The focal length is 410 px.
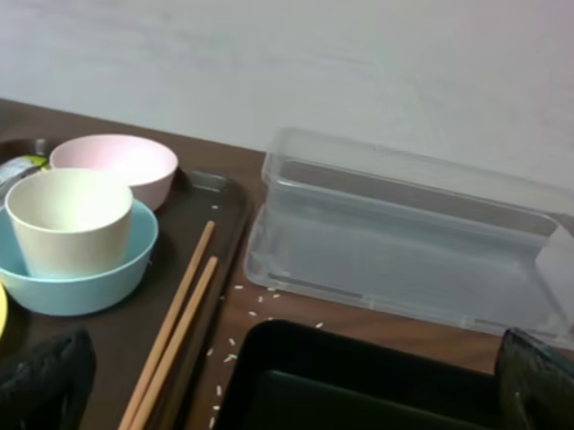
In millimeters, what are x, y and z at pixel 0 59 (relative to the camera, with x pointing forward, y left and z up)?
(589, 415, 225)

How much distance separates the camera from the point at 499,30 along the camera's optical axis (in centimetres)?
50.9

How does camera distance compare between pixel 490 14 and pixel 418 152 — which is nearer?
pixel 490 14

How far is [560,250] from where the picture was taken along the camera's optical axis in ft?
1.24

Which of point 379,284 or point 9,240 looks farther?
point 379,284

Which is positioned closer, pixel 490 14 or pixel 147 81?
pixel 490 14

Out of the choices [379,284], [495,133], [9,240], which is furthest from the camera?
[495,133]

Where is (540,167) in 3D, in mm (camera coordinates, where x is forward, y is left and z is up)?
(590, -370, 69)

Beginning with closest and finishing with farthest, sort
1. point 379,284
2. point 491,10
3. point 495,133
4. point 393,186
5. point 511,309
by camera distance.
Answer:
point 379,284, point 511,309, point 393,186, point 491,10, point 495,133

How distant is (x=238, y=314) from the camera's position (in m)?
0.33

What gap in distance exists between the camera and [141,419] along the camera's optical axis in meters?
0.24

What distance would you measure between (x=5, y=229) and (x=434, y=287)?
35.1cm

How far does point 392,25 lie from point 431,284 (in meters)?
0.34

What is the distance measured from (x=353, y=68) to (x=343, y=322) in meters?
0.36

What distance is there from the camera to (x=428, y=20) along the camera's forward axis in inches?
20.14

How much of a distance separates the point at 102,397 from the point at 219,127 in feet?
1.42

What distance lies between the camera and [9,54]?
58.5cm

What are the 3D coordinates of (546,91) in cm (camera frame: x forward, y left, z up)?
(53.8, -34.7, 16.5)

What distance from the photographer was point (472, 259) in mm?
379

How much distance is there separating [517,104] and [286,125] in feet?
1.05

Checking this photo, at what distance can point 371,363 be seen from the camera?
270 mm

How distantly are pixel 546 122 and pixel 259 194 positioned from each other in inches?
16.13

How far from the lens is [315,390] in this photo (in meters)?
0.28
